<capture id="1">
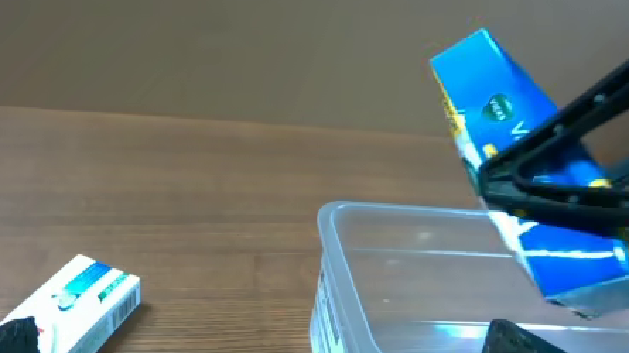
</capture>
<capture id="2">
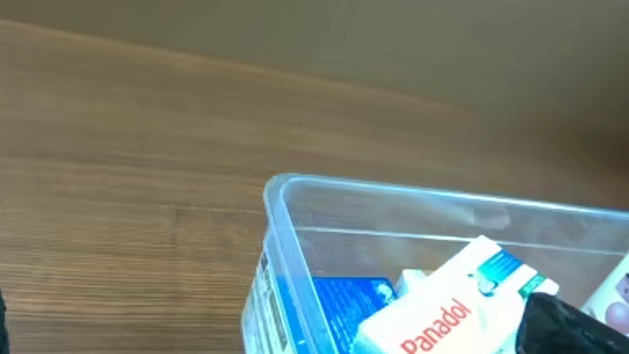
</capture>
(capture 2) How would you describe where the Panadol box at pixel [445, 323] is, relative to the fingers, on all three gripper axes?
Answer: Head 8.7 cm to the right, 12.5 cm down and 11.9 cm forward.
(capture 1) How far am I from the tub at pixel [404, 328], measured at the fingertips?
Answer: Something like 26.9 cm.
